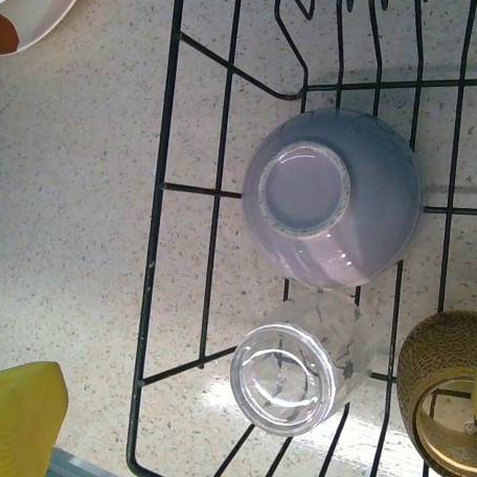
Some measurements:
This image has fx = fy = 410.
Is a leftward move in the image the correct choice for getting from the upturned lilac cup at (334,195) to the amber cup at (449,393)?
no
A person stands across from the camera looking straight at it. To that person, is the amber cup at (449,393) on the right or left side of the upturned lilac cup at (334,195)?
left
